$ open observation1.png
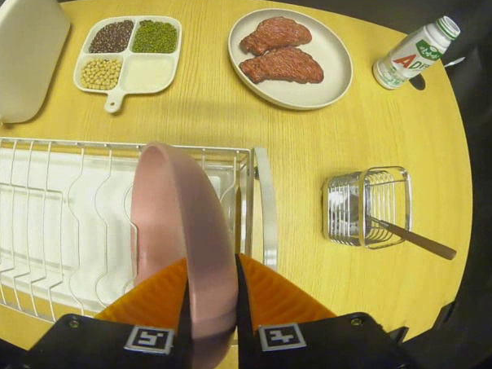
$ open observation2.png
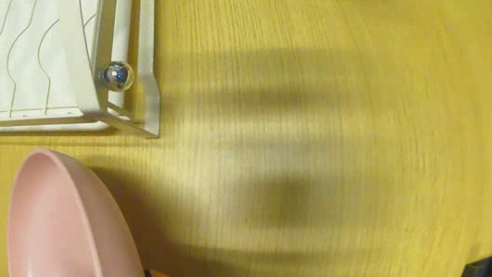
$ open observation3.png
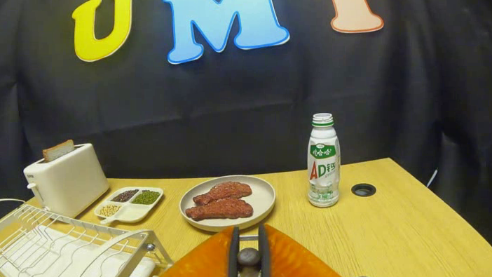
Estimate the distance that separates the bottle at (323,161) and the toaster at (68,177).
about 22.4 inches
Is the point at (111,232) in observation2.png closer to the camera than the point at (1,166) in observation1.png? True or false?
true
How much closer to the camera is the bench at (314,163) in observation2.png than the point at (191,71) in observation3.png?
15.3 inches
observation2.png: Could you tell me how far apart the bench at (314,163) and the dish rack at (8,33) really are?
about 13.6 inches
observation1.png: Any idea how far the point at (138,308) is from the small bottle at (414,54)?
about 18.1 inches
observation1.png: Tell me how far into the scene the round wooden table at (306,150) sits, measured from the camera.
about 14.6 inches
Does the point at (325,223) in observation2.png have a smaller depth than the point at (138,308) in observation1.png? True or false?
false
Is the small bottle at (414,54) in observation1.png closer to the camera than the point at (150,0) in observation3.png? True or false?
true
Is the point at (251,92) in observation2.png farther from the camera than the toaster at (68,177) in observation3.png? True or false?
false
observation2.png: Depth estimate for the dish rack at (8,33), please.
about 9.7 inches
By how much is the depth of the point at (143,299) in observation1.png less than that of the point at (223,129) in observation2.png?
5.0 inches
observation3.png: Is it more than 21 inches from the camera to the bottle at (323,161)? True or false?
false
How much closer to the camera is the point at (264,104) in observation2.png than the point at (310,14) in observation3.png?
11.7 inches
